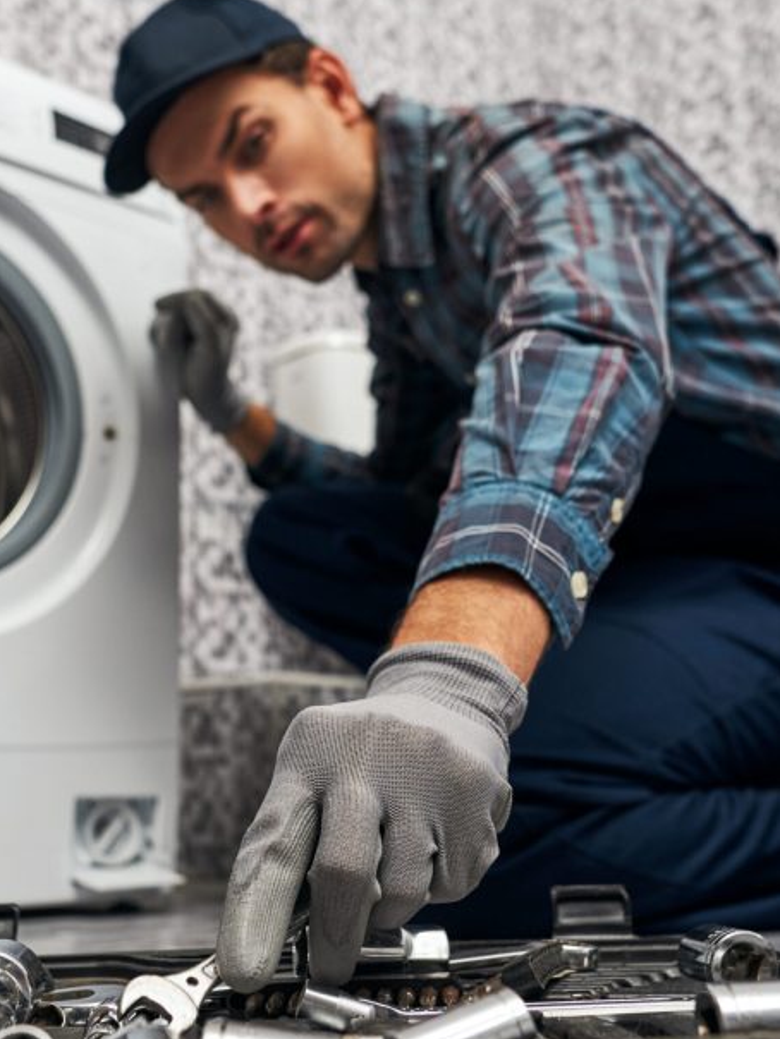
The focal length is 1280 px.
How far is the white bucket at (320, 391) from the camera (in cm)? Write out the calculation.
Edge pixels: (346, 328), (346, 450)
Physical size parallel to the image plane ≈ 18.9 cm
Apparent size = 450 - 328 = 122 px
Depth = focal length × physical size / apparent size = 1280 × 18.9 / 122 = 198.3 cm
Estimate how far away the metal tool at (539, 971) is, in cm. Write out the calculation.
Edge pixels: (486, 994), (577, 942)
Physical size parallel to the image plane ≈ 5.7 cm
Apparent size = √((577 - 486)² + (994 - 942)²) = 105 px
Depth = focal length × physical size / apparent size = 1280 × 5.7 / 105 = 69.5 cm
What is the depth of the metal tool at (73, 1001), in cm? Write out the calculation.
Edge pixels: (36, 1004), (120, 997)
Physical size parallel to the image plane ≈ 4.3 cm
Apparent size = √((120 - 36)² + (1004 - 997)²) = 84 px
Depth = focal length × physical size / apparent size = 1280 × 4.3 / 84 = 65.5 cm
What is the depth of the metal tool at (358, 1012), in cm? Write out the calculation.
Edge pixels: (302, 989), (429, 1016)
Physical size parallel to the image plane ≈ 6.2 cm
Apparent size = √((429 - 302)² + (1016 - 989)²) = 130 px
Depth = focal length × physical size / apparent size = 1280 × 6.2 / 130 = 61.0 cm
